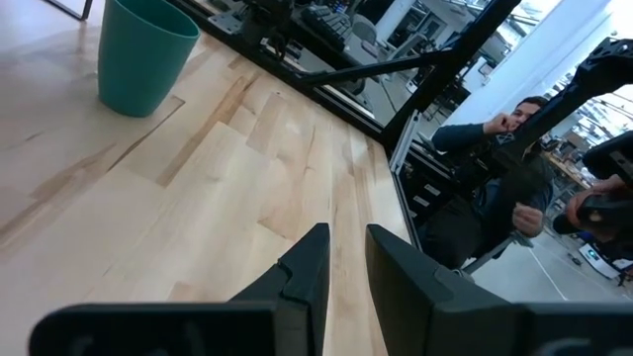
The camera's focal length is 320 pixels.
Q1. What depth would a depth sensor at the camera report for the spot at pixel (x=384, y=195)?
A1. About 55.4 cm.

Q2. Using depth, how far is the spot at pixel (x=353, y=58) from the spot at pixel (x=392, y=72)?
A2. About 32.7 cm.

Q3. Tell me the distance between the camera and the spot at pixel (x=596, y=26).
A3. About 307.8 cm.

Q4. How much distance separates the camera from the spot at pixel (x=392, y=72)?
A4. About 65.2 cm.

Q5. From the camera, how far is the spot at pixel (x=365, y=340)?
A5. About 30.1 cm.

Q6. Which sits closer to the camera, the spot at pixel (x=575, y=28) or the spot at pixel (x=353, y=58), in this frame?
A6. The spot at pixel (x=353, y=58).

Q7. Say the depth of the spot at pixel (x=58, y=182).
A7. About 23.0 cm.

